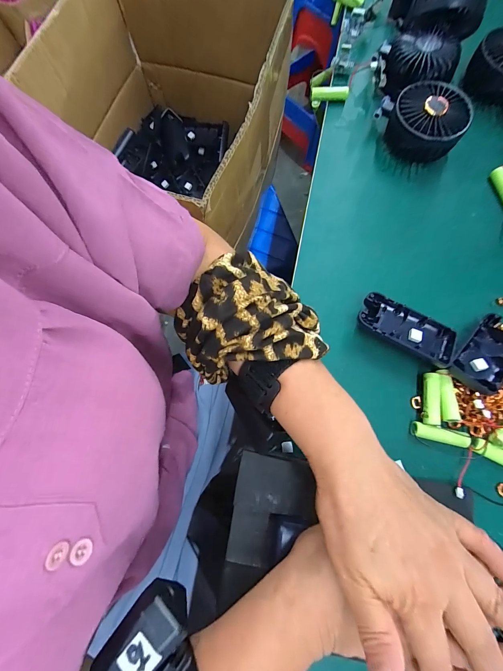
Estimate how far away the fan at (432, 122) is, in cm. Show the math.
Edges: (380, 111), (473, 111)
Physical size ≈ 11.4 cm
Size in the image = 473 - 380 = 93 px
Focal length ≈ 290 px
Depth = focal length × physical size / size in the image = 290 × 11.4 / 93 = 35.5 cm
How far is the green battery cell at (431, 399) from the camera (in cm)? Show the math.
Edges: (431, 372), (431, 425)
Physical size ≈ 5.3 cm
Size in the image = 425 - 372 = 53 px
Depth = focal length × physical size / size in the image = 290 × 5.3 / 53 = 29.0 cm
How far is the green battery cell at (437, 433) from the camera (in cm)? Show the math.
Edges: (410, 428), (471, 442)
Physical size ≈ 6.0 cm
Size in the image = √((471 - 410)² + (442 - 428)²) = 63 px
Depth = focal length × physical size / size in the image = 290 × 6.0 / 63 = 27.6 cm
